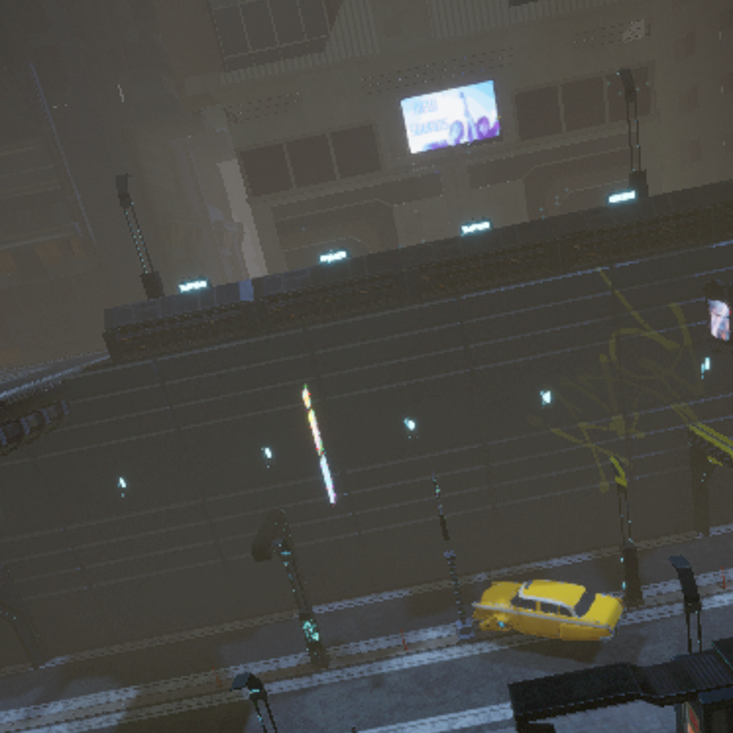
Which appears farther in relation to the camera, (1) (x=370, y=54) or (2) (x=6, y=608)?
(1) (x=370, y=54)

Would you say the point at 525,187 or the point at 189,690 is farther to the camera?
the point at 525,187

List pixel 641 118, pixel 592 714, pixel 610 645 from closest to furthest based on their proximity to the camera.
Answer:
pixel 592 714
pixel 610 645
pixel 641 118

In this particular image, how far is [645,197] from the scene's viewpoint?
24.8 metres

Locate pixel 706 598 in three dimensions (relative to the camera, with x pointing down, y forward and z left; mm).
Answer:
(8470, 20833, -12505)

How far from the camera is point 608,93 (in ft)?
123

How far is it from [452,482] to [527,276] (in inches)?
350

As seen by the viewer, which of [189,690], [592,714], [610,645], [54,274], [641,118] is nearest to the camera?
[592,714]

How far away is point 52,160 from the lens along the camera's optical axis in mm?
39365

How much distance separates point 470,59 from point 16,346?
106ft

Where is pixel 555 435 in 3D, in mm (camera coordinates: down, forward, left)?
(2906, 25297, -7890)

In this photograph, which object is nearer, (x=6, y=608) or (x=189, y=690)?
(x=189, y=690)

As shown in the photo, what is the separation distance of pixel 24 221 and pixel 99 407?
1894cm

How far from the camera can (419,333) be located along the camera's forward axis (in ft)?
81.9

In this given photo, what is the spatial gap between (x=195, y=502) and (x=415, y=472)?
9319 mm

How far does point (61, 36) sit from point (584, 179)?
29508 millimetres

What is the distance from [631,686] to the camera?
12.7 m

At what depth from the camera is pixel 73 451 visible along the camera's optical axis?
26.7 m

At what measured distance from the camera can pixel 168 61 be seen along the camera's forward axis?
4324cm

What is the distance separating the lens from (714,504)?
2558cm

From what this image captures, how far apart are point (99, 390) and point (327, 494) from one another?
9739 mm

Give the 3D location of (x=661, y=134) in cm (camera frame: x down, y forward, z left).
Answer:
(-1600, 4545, -2095)

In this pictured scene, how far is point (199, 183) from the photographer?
5370 centimetres
